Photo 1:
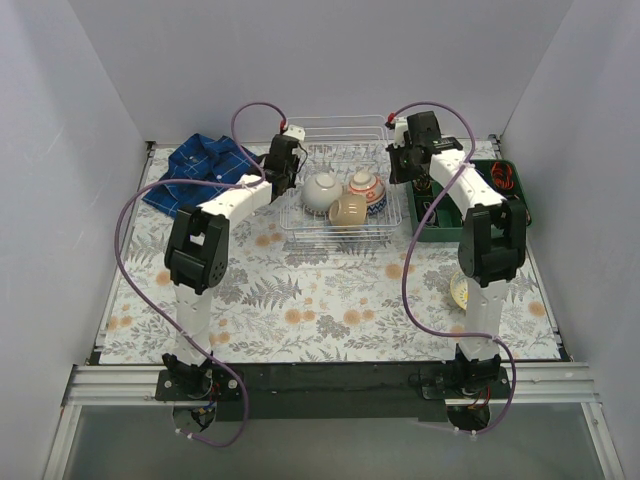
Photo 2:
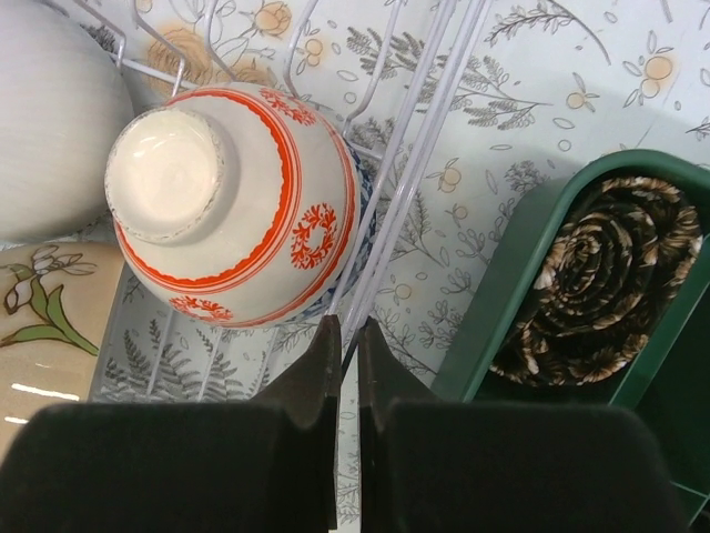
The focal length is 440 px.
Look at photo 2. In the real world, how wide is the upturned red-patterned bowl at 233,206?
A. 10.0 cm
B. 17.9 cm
A
